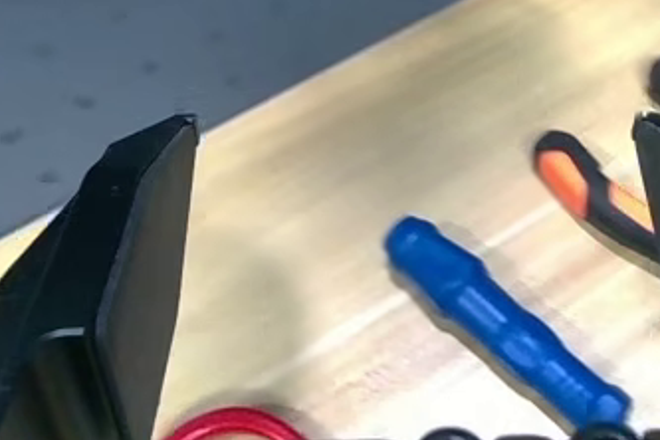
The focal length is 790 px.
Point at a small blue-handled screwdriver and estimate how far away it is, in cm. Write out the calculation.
Pixel: (442, 268)
Edges: (487, 347), (523, 308)
Span in the image = sqrt((523 - 487)^2 + (347 - 308)^2) = 53 px
Real span: about 1.5 cm
Distance = focal length * real span / span in the image = 790 * 1.5 / 53 = 22.4 cm
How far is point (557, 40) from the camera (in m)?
0.310
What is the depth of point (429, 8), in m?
0.317
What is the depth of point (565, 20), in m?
0.315
